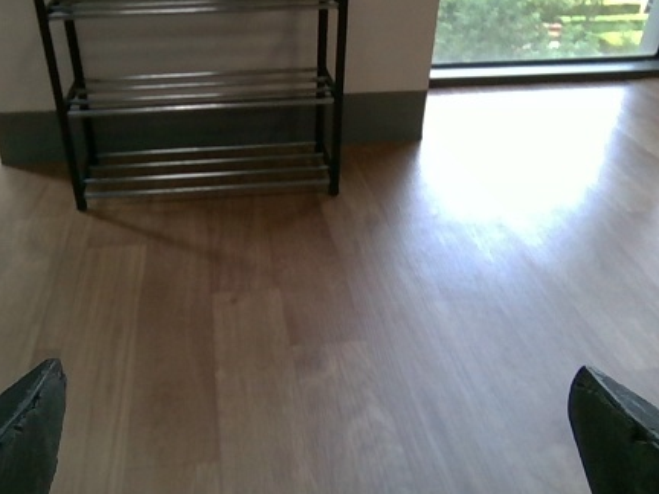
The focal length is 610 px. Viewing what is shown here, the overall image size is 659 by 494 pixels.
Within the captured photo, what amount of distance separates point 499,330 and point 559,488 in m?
0.252

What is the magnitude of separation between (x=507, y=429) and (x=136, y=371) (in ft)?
1.524

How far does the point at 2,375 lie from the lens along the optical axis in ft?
2.465

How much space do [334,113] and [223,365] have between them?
0.604 meters

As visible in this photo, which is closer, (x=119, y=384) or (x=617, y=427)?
(x=617, y=427)

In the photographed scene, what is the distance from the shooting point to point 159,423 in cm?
70.9

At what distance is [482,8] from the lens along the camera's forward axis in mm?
1689

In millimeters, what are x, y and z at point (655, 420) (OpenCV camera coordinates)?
(45, 24, 88)

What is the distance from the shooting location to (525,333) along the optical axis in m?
0.882

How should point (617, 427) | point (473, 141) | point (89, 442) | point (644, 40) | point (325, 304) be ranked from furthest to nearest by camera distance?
point (644, 40) → point (473, 141) → point (325, 304) → point (89, 442) → point (617, 427)

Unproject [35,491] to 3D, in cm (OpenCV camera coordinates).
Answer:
(-4.2, 3.5, 8.3)

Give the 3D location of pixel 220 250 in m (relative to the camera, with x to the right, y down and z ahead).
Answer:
(-0.184, 0.006, 1.010)

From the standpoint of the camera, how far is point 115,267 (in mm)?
957

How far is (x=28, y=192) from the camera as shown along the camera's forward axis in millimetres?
1138

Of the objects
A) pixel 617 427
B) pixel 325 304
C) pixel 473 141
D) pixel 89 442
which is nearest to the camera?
pixel 617 427

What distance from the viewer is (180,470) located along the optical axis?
2.163 ft

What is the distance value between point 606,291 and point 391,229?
352 millimetres

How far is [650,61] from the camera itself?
71.63 inches

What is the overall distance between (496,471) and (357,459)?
152 millimetres

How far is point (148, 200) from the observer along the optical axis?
44.88 inches

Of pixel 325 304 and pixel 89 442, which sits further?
pixel 325 304

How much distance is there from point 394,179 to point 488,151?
266 mm
